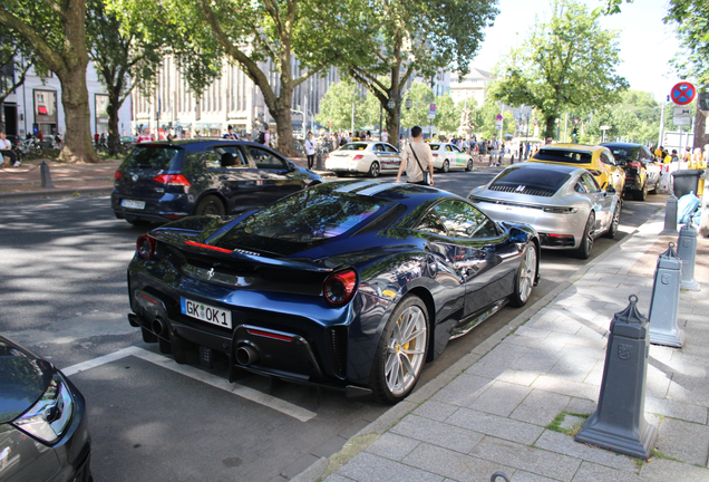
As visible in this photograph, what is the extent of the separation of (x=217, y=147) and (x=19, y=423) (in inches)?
319

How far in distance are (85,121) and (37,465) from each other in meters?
23.1

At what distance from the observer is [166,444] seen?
3221 millimetres

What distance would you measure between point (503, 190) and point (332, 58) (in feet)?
75.5

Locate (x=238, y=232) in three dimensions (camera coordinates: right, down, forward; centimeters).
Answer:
(-86, -6, 415)

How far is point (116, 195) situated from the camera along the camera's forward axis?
9422mm

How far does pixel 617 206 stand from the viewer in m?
10.9

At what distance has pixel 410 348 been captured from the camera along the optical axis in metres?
3.86

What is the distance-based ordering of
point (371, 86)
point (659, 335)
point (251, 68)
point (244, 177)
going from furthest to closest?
point (371, 86), point (251, 68), point (244, 177), point (659, 335)

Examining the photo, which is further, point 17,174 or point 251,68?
point 251,68

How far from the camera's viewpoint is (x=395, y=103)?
114 ft

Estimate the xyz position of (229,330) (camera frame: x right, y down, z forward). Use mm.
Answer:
(-780, 558, 3500)

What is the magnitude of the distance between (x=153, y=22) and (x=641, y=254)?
27.4 meters

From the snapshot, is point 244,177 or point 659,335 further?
point 244,177

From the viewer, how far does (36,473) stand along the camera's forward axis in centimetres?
190

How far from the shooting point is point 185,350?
3.80m

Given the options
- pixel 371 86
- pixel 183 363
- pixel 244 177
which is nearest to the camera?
pixel 183 363

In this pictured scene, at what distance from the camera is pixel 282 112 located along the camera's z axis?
28516 mm

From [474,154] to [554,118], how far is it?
1219 centimetres

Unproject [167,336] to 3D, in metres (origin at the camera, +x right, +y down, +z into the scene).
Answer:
(-1.27, 0.65, 3.82)

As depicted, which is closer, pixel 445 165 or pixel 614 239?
pixel 614 239

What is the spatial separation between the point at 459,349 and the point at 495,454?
192cm

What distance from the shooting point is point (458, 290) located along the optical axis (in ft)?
14.4
